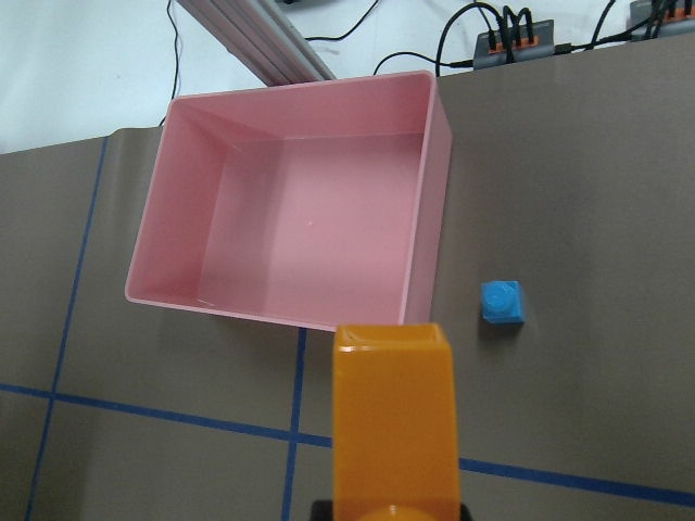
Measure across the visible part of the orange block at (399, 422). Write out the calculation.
Physical span ~ 2.9 cm
Edges: (333, 422), (455, 422)
Apparent span = 455 - 333 = 122 px
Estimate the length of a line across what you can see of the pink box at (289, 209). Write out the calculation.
Physical span ~ 26.0 cm
Edges: (275, 321), (305, 84)
Apparent span = sqrt((305 - 275)**2 + (321 - 84)**2) = 239 px
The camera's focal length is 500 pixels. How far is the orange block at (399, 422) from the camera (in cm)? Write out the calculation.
Distance = focal length * physical span / apparent span = 500 * 2.9 / 122 = 11.9 cm
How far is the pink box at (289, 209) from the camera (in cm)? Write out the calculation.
Distance = focal length * physical span / apparent span = 500 * 26.0 / 239 = 54.4 cm
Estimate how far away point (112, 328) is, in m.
0.689
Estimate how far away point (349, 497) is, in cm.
11.7
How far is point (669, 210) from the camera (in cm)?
43.1
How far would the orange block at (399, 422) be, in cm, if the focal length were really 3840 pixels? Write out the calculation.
Distance = focal length * physical span / apparent span = 3840 * 2.9 / 122 = 91.3 cm
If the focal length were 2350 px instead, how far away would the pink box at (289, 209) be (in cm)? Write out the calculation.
Distance = focal length * physical span / apparent span = 2350 * 26.0 / 239 = 255.6 cm
